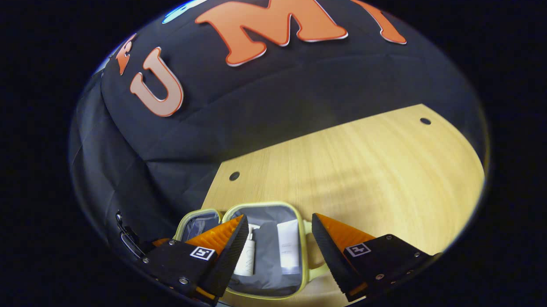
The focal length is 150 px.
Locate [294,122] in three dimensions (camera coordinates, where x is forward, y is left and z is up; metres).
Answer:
(0.496, -0.075, 0.126)

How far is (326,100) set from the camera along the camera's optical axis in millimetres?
414

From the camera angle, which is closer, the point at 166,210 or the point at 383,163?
the point at 383,163

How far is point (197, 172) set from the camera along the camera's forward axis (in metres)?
0.68

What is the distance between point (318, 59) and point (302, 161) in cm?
36.8

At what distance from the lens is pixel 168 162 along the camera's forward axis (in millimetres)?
598

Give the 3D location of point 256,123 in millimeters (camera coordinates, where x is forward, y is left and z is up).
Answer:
(486, 59, 121)

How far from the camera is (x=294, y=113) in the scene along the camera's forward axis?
1.509 feet

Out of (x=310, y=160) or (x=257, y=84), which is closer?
(x=257, y=84)

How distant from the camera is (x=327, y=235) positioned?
9.3 centimetres

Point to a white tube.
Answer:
[288, 246]

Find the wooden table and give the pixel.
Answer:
(366,169)

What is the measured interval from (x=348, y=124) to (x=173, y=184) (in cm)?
90.8

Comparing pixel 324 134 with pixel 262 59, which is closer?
pixel 262 59

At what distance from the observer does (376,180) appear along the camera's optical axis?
0.961 ft

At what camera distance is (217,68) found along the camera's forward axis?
0.31 metres

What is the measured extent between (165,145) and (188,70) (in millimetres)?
410

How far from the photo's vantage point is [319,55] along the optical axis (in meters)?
0.28

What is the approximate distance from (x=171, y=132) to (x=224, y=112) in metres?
0.26

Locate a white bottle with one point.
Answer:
[247, 257]
